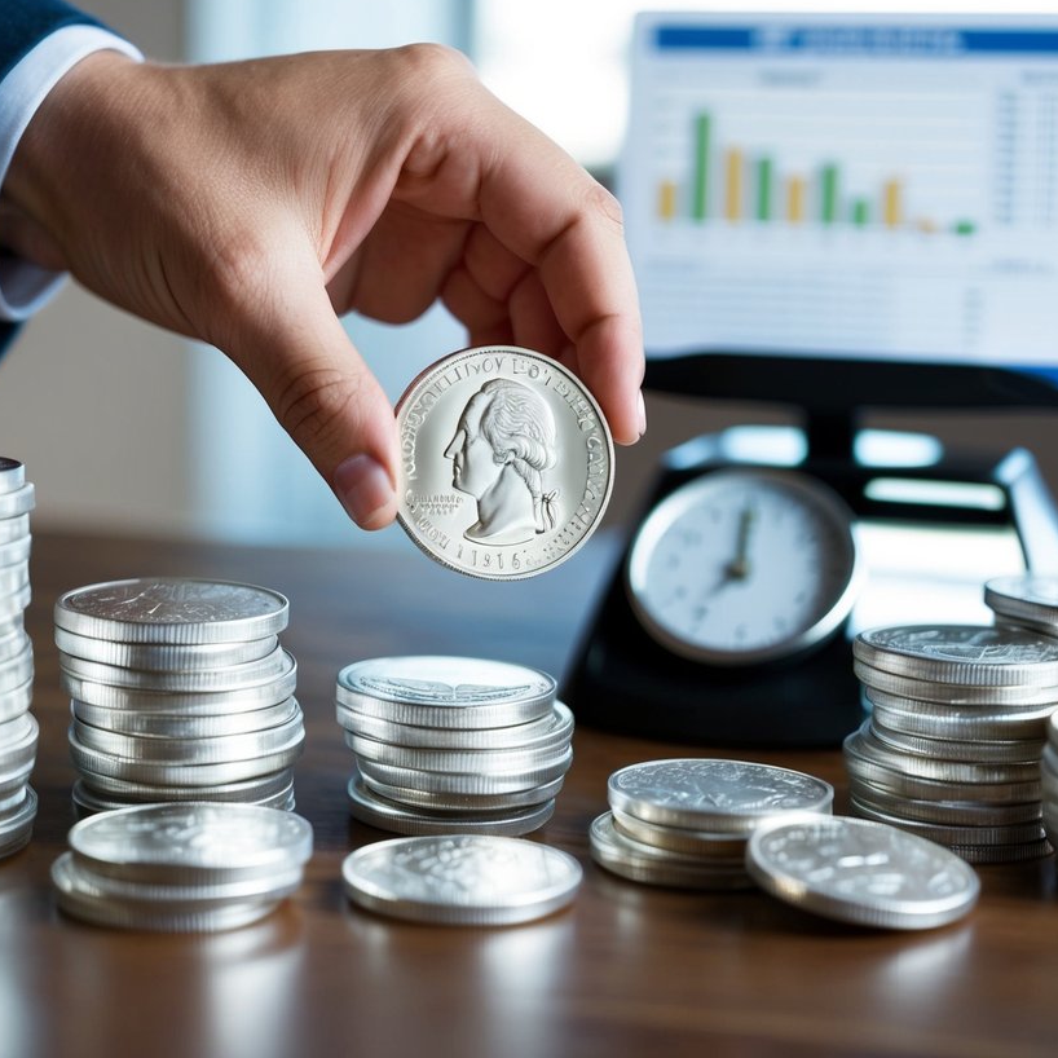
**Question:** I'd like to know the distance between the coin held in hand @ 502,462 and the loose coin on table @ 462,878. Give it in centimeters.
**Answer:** approx. 10.0 centimeters

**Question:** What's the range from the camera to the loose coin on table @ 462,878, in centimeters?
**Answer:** approx. 45.2 centimeters

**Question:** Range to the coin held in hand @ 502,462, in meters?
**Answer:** approx. 0.517 meters

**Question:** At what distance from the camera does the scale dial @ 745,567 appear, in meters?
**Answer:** approx. 0.604 meters

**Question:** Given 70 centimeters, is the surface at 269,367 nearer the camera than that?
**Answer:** yes

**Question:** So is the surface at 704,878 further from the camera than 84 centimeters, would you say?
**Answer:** no

